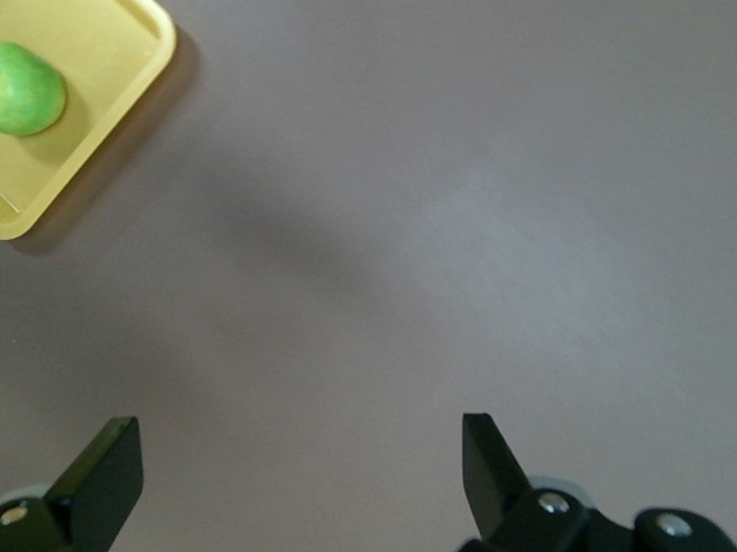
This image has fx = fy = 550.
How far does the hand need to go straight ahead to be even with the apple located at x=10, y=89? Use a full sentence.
Moving straight along its axis, the tool tip reaches the level of the apple located at x=10, y=89 after 0.311 metres.
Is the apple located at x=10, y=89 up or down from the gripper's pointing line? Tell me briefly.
The gripper should go up.
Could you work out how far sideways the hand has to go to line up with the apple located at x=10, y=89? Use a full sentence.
The lateral offset of the apple located at x=10, y=89 from the gripper fingertips is 0.261 metres to the left.
